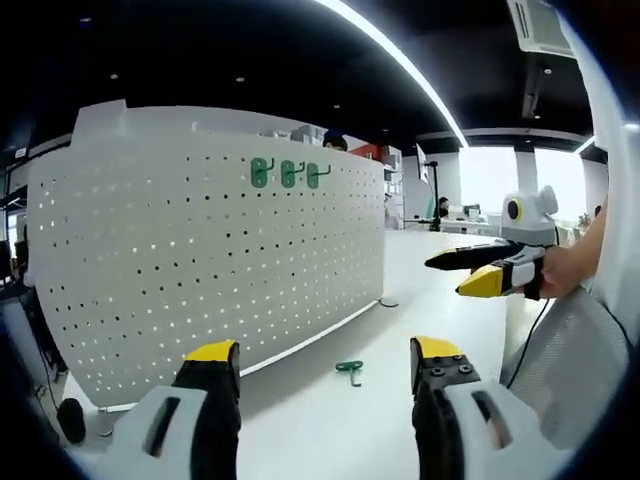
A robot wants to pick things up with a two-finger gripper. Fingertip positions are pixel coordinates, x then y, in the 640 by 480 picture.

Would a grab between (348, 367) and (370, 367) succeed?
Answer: No

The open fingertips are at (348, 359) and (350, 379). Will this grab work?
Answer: Yes

